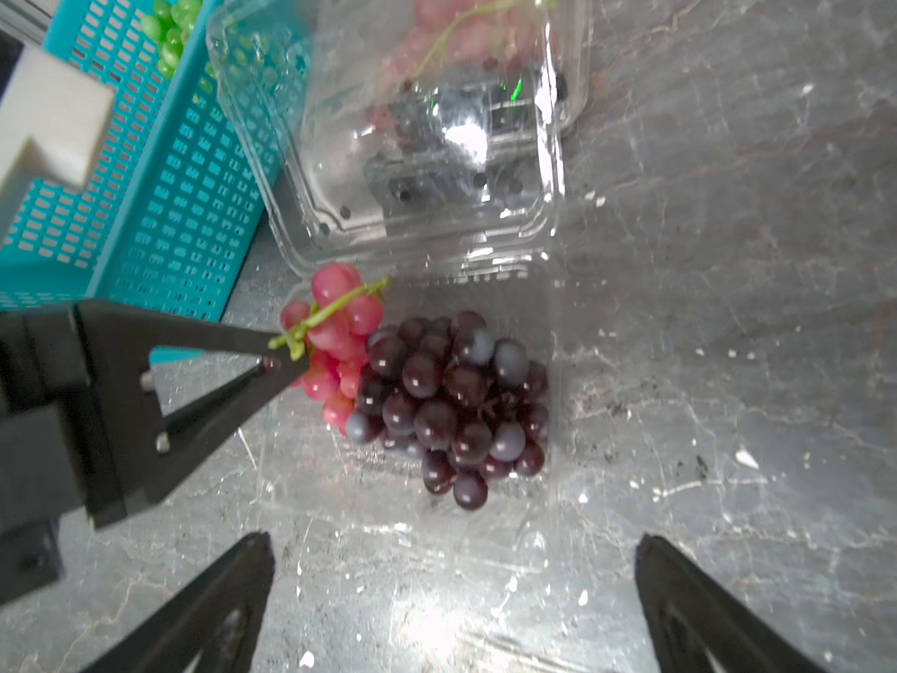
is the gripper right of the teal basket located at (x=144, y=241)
yep

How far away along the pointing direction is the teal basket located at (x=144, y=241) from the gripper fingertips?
approximately 0.189 m

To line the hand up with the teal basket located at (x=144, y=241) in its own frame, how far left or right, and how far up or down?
left: 0.213 m / up: 0.028 m

